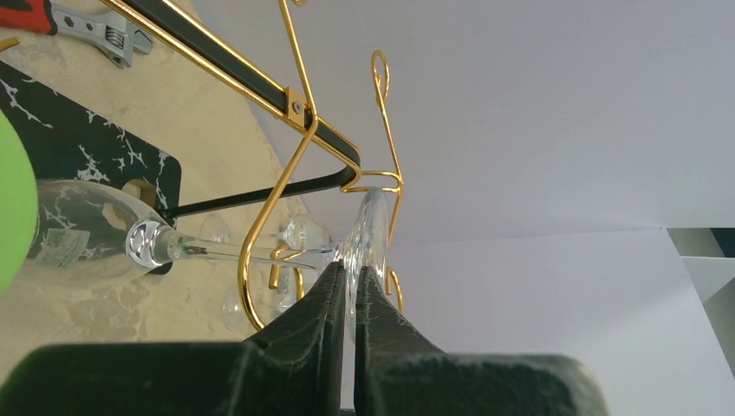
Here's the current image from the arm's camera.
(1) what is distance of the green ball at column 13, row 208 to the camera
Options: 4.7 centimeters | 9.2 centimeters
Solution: 9.2 centimeters
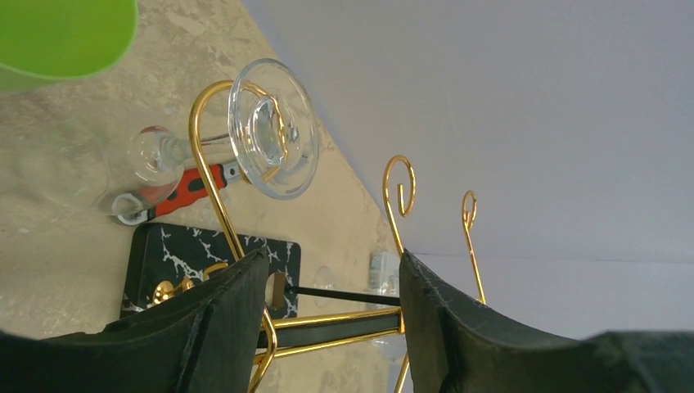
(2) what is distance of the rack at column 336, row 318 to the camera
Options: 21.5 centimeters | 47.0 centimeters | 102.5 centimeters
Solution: 21.5 centimeters
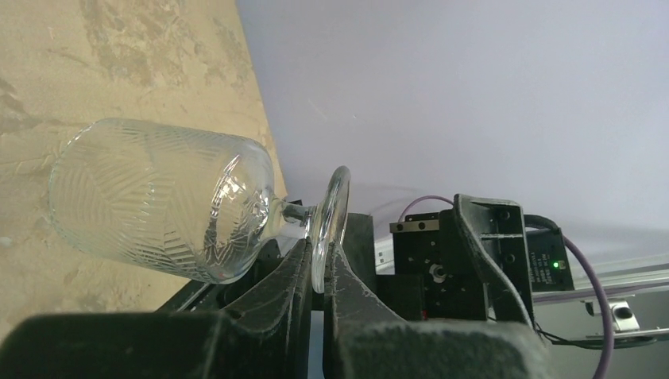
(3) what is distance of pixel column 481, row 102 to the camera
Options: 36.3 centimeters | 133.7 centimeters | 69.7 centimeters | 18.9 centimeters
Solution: 69.7 centimeters
